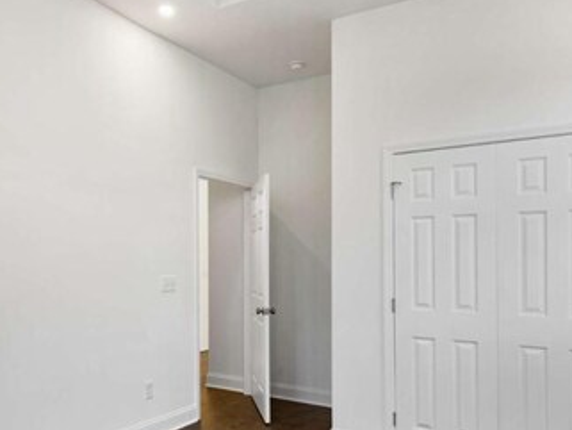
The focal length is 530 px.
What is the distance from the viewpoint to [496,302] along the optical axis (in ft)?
11.2

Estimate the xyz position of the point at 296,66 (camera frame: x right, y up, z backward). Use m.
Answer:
(0.07, 1.34, -5.04)

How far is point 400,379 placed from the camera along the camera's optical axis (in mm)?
3670

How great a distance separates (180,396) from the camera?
426 cm

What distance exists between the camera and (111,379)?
3.62m

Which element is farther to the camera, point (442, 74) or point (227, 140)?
point (227, 140)

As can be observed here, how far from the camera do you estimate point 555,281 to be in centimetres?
329

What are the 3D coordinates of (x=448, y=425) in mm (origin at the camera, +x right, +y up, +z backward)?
(1026, -1361, -3483)

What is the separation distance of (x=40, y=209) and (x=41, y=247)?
23cm

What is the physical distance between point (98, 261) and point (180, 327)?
1056 mm

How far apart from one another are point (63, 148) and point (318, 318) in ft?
9.50

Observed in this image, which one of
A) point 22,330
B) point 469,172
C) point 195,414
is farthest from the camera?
point 195,414

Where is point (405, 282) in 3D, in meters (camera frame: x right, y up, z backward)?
(0.79, -0.47, -3.71)

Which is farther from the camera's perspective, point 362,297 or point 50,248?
point 362,297

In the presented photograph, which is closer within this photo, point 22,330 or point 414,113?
point 22,330

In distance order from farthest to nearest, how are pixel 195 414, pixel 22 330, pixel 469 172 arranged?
1. pixel 195 414
2. pixel 469 172
3. pixel 22 330

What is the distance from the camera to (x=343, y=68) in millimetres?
4049

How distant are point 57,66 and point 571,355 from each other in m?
3.57

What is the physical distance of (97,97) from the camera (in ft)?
12.0

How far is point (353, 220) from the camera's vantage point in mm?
3904

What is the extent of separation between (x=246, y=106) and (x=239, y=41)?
1.01 metres

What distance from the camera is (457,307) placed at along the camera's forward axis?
3537 mm

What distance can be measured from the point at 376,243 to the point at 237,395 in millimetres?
2473
